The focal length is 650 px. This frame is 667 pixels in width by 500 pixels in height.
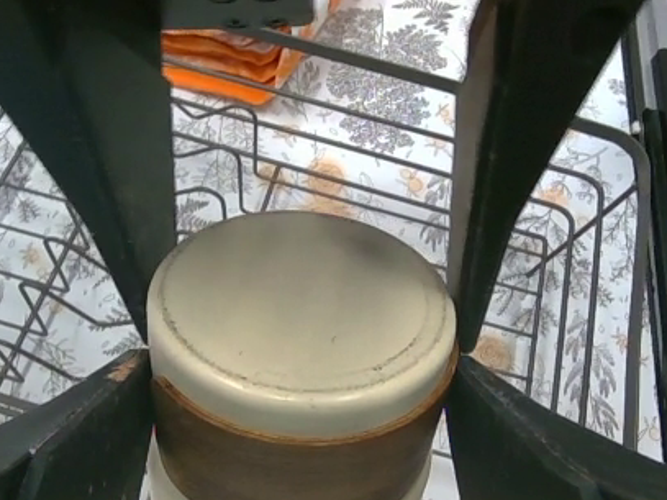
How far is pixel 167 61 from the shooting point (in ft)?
1.626

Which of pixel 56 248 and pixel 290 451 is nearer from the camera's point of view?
pixel 290 451

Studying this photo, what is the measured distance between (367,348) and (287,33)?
14.98 inches

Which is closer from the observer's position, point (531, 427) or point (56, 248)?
point (531, 427)

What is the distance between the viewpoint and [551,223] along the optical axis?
0.485 m

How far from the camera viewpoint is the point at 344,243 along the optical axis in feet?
0.479

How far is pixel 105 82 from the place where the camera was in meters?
0.122

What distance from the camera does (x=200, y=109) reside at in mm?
492

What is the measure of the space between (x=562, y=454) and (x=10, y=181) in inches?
17.37

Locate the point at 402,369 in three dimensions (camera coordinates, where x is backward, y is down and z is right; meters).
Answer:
(-0.117, 0.022, 0.012)

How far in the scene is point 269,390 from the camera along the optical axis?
109 millimetres

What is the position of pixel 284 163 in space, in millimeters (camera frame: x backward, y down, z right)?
(-475, -63, -36)

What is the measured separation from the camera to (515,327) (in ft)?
1.438

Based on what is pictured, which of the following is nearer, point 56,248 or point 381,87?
point 56,248

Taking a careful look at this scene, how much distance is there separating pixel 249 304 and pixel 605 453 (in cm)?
6.9

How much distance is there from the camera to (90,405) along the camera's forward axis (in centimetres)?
10.4

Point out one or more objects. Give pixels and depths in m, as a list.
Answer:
- cup (302, 302): 0.129 m

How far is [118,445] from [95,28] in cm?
7.7
